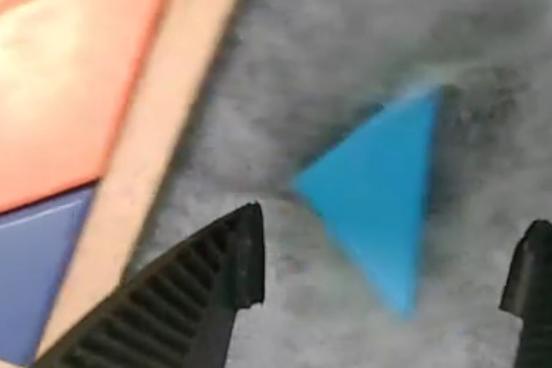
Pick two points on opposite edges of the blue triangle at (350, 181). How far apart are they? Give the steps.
Physical size ≈ 2.4 cm
Edges: (297, 173), (427, 193)
Apparent size = √((427 - 297)² + (193 - 173)²) = 132 px
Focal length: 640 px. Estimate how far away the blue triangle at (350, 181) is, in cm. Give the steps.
Depth = focal length × physical size / apparent size = 640 × 2.4 / 132 = 11.6 cm
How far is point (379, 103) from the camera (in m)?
0.122
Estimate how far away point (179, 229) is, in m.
0.134
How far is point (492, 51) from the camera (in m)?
0.118
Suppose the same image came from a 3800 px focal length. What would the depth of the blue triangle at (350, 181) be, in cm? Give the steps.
Depth = focal length × physical size / apparent size = 3800 × 2.4 / 132 = 69.1 cm
